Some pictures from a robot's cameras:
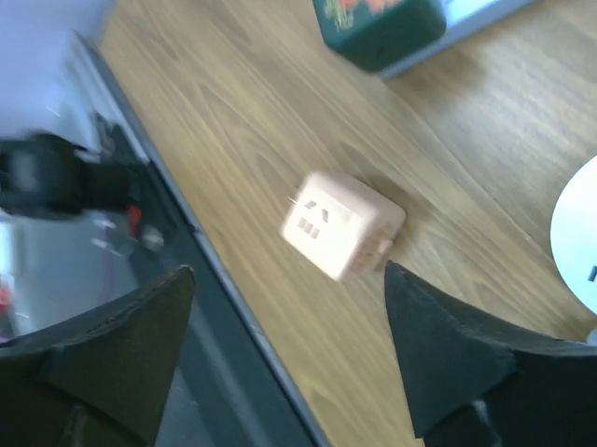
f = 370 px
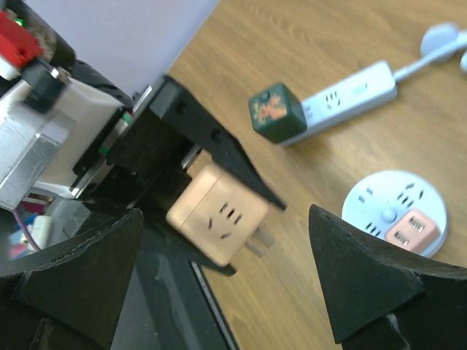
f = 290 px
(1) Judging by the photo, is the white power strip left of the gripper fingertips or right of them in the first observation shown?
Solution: right
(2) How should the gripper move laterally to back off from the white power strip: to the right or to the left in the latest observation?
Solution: left
